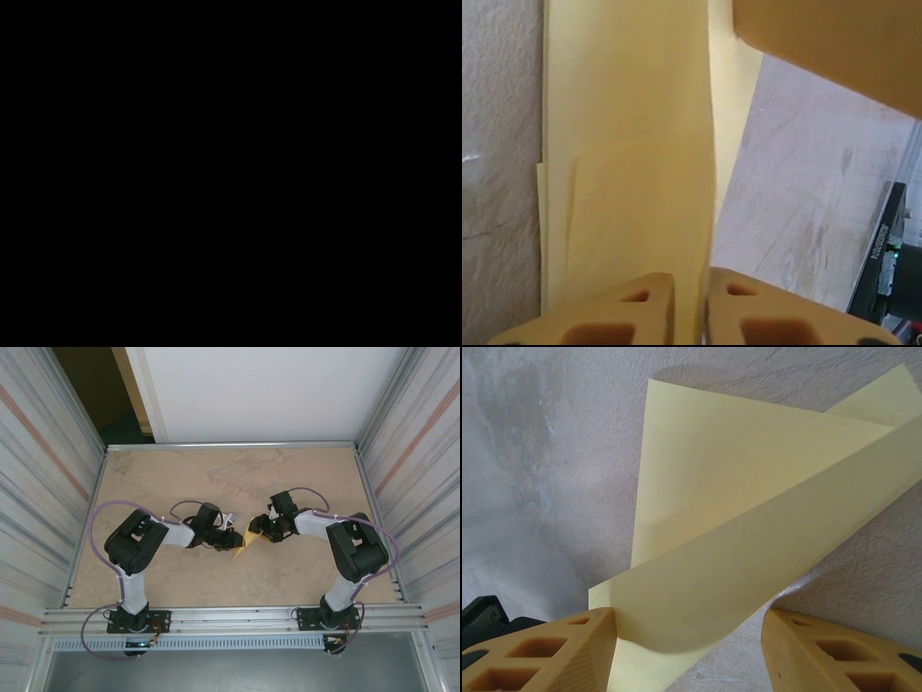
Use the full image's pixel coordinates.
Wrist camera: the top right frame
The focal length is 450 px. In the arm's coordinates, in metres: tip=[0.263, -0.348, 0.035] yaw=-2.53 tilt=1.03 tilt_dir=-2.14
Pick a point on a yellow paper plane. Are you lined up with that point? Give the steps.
Yellow paper plane: pixel (628, 57)
Spot straight below the gripper: (626, 269)
Error right in the image ≈ 0.000 m
Error up in the image ≈ 0.047 m
Image right, in the arm's axes = (cos(yaw), sin(yaw)) = (cos(-2.53), sin(-2.53)) = (-0.819, -0.574)
Image up, in the arm's axes = (-sin(yaw), cos(yaw)) = (0.574, -0.819)
Move = error right * image right + error up * image up = 0.000 * (-0.819, -0.574) + 0.047 * (0.574, -0.819) = (0.027, -0.038) m
New position = tip + move = (0.263, -0.348) + (0.027, -0.038) = (0.290, -0.386) m
Length of the move = sqrt(0.027^2 + (-0.038)^2) = 0.047 m
Lined up (within 0.02 m)? 0.047 >= 0.02, so no
